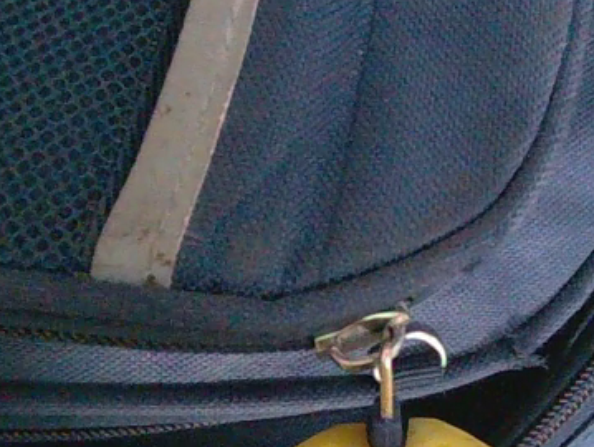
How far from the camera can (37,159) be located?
0.084m

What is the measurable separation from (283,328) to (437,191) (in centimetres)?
2.8

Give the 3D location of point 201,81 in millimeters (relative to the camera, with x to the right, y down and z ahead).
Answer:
(-12, -18, 85)

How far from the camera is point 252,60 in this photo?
0.086 metres

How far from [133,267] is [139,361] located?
0.040 ft

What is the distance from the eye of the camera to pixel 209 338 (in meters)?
0.081

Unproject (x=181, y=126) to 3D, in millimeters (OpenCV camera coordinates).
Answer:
(-14, -12, 84)

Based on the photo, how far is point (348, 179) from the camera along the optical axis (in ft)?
0.284

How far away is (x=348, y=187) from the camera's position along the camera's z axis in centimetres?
8.6

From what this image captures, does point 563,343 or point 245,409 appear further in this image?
point 563,343

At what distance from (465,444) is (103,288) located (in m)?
0.049

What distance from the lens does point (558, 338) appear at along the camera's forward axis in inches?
4.29

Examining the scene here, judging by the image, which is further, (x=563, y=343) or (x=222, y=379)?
(x=563, y=343)

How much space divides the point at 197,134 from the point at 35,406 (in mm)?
39

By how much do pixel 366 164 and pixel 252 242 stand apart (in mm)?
19

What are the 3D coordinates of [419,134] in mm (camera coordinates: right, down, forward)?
(17, -12, 89)

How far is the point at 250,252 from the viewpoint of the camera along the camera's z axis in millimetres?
83

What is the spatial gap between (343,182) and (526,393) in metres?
0.053

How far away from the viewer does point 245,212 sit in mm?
83

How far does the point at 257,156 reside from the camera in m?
0.085

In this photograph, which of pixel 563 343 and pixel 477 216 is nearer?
pixel 477 216
